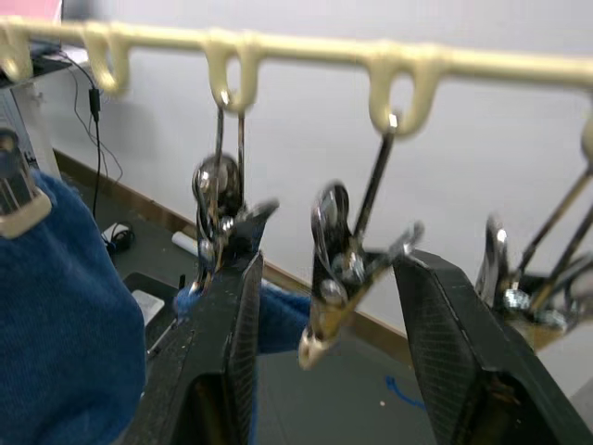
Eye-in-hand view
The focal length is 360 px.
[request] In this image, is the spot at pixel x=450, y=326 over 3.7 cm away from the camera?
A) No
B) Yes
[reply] B
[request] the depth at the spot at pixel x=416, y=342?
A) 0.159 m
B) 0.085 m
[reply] B
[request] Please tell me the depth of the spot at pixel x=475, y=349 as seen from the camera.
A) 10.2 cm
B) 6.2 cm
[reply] B
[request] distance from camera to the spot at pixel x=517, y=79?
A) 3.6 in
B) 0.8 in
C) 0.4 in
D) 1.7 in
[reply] A
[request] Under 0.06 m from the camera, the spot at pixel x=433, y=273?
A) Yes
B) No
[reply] B
